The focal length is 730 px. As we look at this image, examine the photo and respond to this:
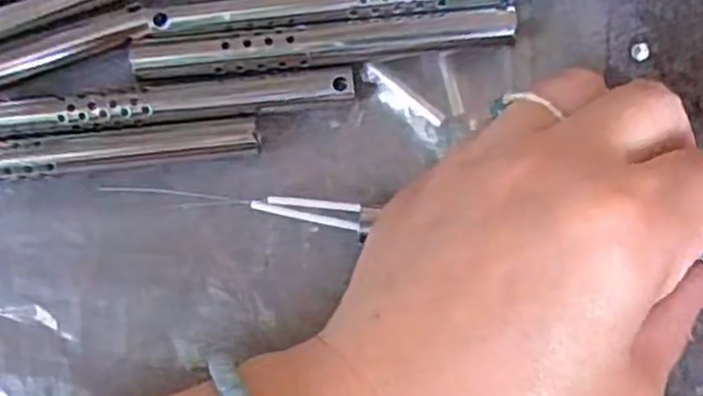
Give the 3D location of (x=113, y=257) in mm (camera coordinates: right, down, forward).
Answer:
(-69, 18, 209)

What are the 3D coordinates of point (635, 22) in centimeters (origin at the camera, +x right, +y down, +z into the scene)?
(8.3, -5.0, 21.9)

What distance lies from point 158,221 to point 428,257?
9.0 cm

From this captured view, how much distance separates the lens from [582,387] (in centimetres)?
14.1

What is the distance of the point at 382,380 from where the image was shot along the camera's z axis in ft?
0.484

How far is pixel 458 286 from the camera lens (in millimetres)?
149

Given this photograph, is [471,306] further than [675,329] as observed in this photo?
No

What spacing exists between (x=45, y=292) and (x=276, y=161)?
0.077m

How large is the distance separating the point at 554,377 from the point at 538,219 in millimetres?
31

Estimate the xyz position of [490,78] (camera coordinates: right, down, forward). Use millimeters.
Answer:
(40, -34, 215)

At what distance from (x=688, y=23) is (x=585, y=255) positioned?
115 mm

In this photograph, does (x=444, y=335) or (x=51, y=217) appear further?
(x=51, y=217)

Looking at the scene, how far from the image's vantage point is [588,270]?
13.8cm

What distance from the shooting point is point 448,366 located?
0.144 m

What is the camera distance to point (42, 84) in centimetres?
21.1

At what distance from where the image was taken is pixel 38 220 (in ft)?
0.694

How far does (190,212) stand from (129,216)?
0.059 feet

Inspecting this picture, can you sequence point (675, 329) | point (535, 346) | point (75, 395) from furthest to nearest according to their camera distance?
point (75, 395) → point (675, 329) → point (535, 346)

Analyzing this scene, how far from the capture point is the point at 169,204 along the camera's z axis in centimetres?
21.1

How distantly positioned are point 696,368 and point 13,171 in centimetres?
19.9

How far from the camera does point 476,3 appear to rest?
0.205 meters

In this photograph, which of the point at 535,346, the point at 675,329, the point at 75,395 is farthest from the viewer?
the point at 75,395
